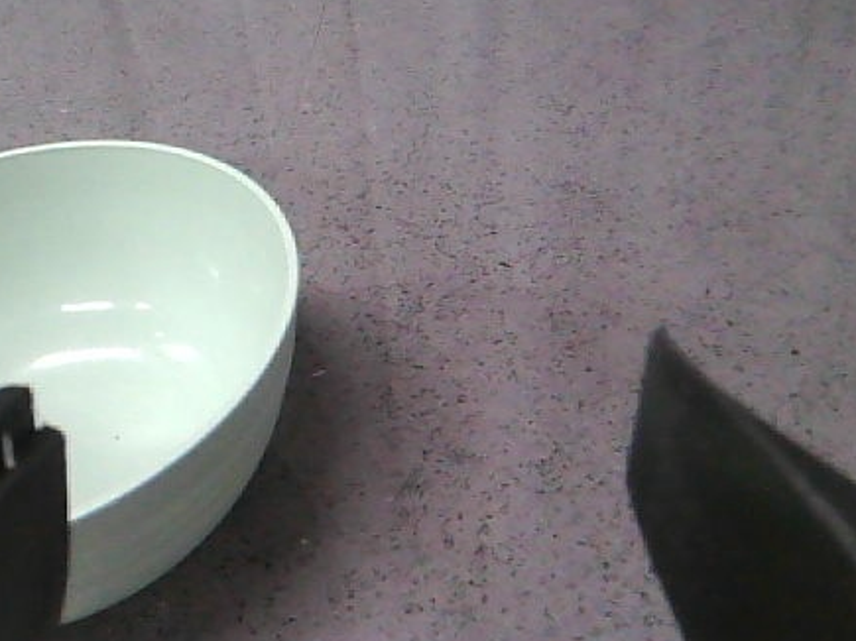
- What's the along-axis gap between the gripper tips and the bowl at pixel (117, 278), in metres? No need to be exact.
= 0.28
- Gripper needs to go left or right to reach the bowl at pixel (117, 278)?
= left
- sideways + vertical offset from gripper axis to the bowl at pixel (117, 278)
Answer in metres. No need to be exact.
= left: 0.09; down: 0.12
